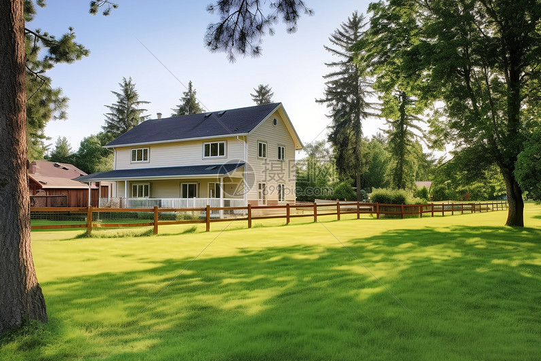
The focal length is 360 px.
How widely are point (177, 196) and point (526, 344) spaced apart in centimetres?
2678

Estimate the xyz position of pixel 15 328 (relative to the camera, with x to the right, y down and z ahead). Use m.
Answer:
(-2.94, 1.71, 4.21)

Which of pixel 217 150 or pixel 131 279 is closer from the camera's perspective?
pixel 131 279

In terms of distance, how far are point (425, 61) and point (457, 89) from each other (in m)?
2.35

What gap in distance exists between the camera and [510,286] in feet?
21.7

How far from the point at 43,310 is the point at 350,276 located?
17.4 ft

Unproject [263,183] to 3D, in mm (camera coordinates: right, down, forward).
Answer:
(-540, 233, 27904)

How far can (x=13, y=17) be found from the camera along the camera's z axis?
4462 millimetres

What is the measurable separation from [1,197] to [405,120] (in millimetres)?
37423

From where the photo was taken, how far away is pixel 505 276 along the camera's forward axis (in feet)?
24.1

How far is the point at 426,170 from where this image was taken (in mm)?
21836

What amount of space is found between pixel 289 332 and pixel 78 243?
31.3ft

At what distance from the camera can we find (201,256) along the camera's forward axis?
32.0 ft

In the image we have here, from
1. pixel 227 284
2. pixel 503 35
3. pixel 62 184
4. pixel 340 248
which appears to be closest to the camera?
pixel 227 284

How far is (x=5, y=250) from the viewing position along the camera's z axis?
4.27 meters

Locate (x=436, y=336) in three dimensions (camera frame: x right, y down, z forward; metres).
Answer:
(2.01, 1.89, 4.35)

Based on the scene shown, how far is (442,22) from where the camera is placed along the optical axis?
16.4 meters

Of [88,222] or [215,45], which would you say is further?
[88,222]

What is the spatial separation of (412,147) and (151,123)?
1050 inches

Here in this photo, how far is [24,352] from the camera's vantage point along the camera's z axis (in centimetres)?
390

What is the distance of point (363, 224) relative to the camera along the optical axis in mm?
20188

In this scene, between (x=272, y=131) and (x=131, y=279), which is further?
(x=272, y=131)

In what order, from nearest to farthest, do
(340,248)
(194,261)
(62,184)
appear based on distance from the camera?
(194,261) → (340,248) → (62,184)
